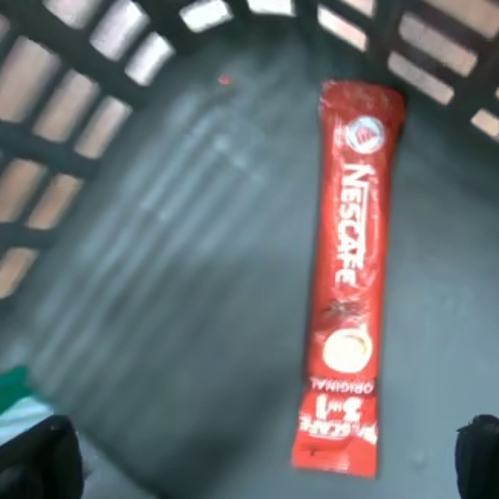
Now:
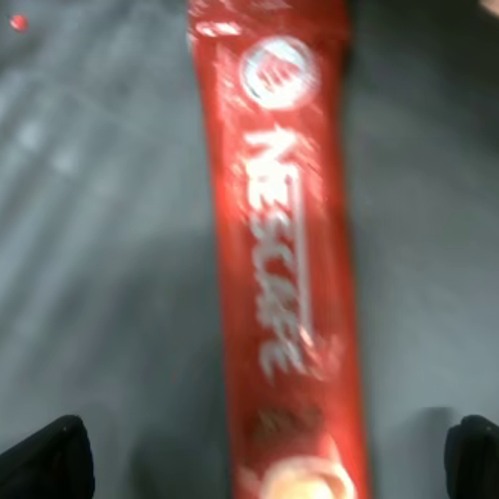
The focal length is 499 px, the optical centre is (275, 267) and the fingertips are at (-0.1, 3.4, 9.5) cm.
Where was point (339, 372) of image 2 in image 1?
[373, 290]
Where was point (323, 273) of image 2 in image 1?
[373, 238]
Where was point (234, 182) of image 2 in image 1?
[334, 186]
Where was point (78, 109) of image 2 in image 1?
[251, 135]
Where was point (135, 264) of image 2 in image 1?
[270, 220]
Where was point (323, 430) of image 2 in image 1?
[362, 316]
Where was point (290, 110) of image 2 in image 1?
[369, 155]
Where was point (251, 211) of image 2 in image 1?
[341, 202]
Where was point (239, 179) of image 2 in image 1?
[336, 185]
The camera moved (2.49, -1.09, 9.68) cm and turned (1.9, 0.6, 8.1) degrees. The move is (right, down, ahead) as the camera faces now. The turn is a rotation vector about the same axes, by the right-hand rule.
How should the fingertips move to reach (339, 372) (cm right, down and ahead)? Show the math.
Same point in image 1: (373, 290)
Lens distortion: small
Without the rotation = (373, 290) rotated by (-1.9, -0.6, -8.1) degrees = (371, 293)
Parallax in y = 293 − 372 = -79 px
Pixels from centre = 293 − 267 = 26 px
Depth = (focal length × move down − pixels from centre × move ahead) ÷ parallax = (499 × (-1.09) − 26 × 9.68) ÷ (-79) = (-543.91 − 251.68) ÷ (-79) = -795.59 ÷ (-79) = 10.1 cm
Right of the camera = (x − centre x) × depth ÷ focal length = (339 − 275) × 10.1 ÷ 499 = 1.3 cm
Down from the camera = (y − centre y) × depth ÷ focal length = (372 − 267) × 10.1 ÷ 499 = 2.1 cm
From the fingertips = (right, down, depth) − fingertips = (1.3, 2.1, 10.1) − (-0.1, 3.4, 9.5) = (1.4, -1.3, 0.6) cm
Between the fingers? maybe
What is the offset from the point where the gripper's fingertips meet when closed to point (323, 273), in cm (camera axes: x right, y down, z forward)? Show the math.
Same point in image 1: (373, 238)
Lens distortion: small
Without the rotation = (373, 238) rotated by (-1.9, -0.6, -8.1) degrees = (364, 241)
Parallax in x = 364 − 323 = 41 px
Pixels from centre = 364 − 275 = 89 px
Depth = (focal length × move right − pixels from centre × move ahead) ÷ parallax = (499 × 2.49 − 89 × 9.68) ÷ 41 = (1242.51 − 861.52) ÷ 41 = 380.99 ÷ 41 = 9.3 cm
Right of the camera = (x − centre x) × depth ÷ focal length = (323 − 275) × 9.3 ÷ 499 = 0.9 cm
Down from the camera = (y − centre y) × depth ÷ focal length = (273 − 267) × 9.3 ÷ 499 = 0.1 cm
From the fingertips = (right, down, depth) − fingertips = (0.9, 0.1, 9.3) − (-0.1, 3.4, 9.5) = (1.0, -3.3, -0.2) cm
Between the fingers? no
